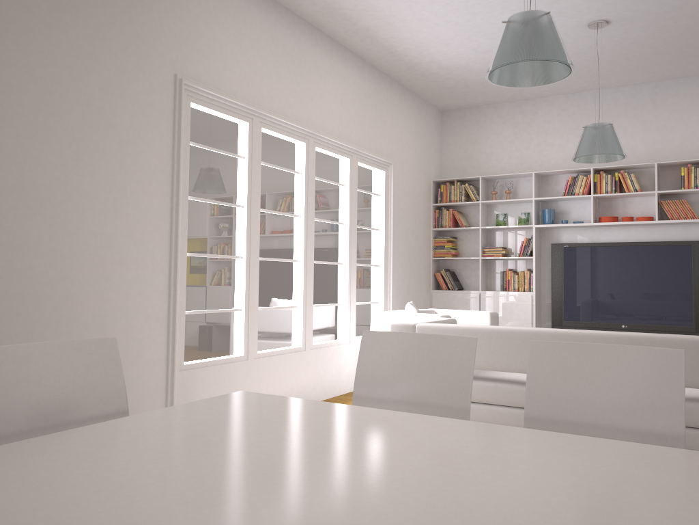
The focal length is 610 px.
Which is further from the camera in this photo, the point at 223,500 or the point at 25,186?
the point at 25,186

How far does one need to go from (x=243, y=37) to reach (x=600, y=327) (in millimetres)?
5145

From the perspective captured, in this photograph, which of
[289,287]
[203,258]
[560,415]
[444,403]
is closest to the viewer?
[560,415]

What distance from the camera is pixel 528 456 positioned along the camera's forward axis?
141 cm

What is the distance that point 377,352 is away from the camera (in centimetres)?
238

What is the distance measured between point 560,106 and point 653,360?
6353 mm

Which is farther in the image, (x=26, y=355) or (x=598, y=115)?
(x=598, y=115)

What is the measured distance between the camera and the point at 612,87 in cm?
734

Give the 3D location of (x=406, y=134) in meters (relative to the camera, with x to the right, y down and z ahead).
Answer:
(0.70, -1.41, 7.40)

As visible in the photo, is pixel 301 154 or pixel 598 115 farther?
pixel 598 115

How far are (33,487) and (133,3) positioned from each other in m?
3.45

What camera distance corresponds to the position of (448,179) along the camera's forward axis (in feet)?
26.1

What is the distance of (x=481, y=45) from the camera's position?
608 cm

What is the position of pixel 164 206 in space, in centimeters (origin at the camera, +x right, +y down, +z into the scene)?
(-124, -29, 405)

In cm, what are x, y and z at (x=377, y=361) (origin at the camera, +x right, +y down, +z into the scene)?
(11, 44, 237)

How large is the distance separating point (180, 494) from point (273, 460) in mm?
266

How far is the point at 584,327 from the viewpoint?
23.7 ft

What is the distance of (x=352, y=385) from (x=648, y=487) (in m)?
5.08

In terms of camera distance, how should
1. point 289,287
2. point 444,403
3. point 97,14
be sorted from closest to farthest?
point 444,403
point 97,14
point 289,287

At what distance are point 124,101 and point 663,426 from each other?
339 centimetres

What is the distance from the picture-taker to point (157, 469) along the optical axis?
1277 millimetres

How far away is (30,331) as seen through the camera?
323 cm

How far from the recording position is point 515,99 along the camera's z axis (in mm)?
7854
